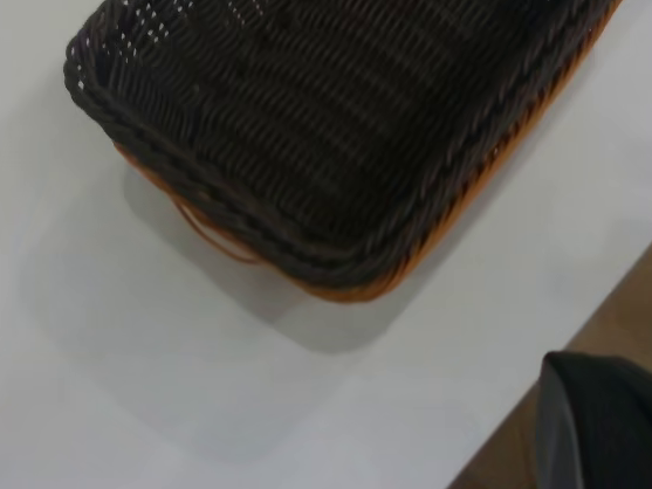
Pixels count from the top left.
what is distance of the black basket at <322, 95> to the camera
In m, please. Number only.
0.450
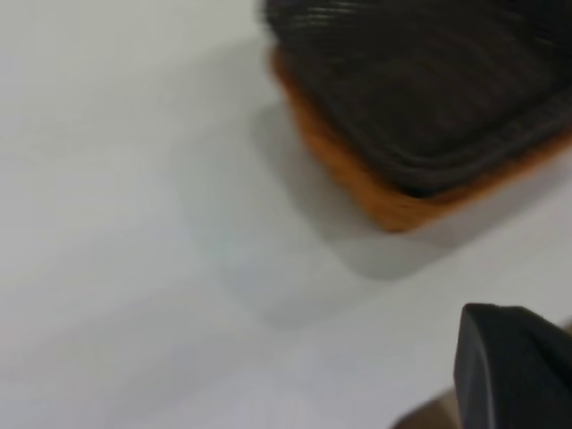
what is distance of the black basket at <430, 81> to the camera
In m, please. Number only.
0.478
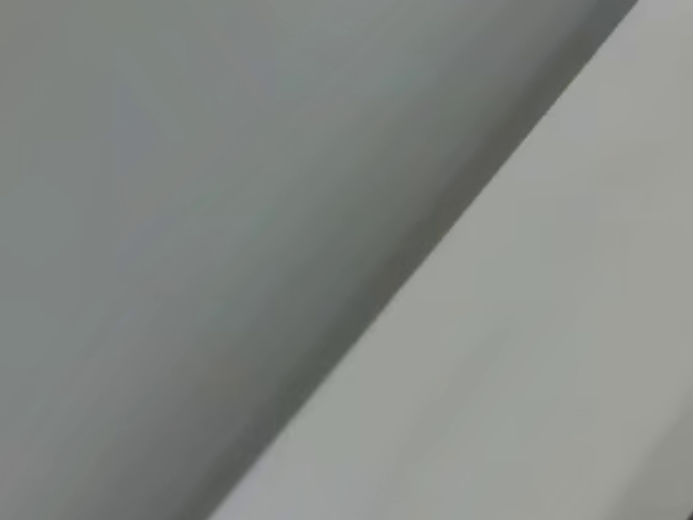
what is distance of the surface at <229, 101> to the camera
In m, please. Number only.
0.688
